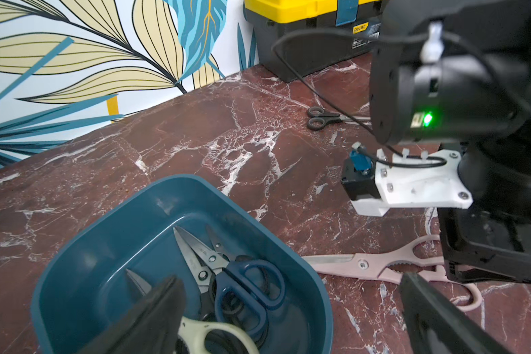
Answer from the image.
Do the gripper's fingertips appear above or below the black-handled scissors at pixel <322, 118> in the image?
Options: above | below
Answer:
below
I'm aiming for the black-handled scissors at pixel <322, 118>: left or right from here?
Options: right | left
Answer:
right
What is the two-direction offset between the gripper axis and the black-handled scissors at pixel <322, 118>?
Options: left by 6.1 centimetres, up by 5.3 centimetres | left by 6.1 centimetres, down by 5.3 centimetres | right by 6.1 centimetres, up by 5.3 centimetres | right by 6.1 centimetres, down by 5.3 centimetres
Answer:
right by 6.1 centimetres, down by 5.3 centimetres
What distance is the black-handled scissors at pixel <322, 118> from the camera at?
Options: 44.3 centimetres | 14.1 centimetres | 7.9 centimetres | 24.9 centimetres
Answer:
44.3 centimetres
